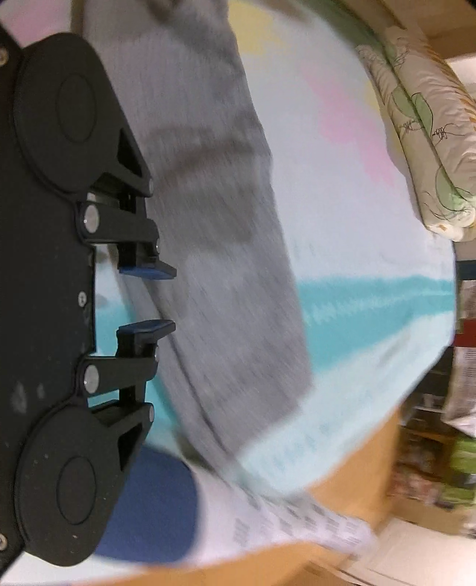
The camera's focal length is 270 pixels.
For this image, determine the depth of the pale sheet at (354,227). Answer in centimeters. 38 centimeters
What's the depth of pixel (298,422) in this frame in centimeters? 30 centimeters
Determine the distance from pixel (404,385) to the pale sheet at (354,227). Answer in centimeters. 39 centimeters
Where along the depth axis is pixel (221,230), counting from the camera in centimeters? 25 centimeters
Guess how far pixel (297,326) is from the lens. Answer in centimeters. 30 centimeters
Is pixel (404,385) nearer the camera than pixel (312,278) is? Nope
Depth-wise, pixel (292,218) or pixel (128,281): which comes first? Pixel (128,281)
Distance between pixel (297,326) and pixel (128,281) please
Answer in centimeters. 19 centimeters
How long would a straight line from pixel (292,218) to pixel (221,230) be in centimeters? 10 centimeters
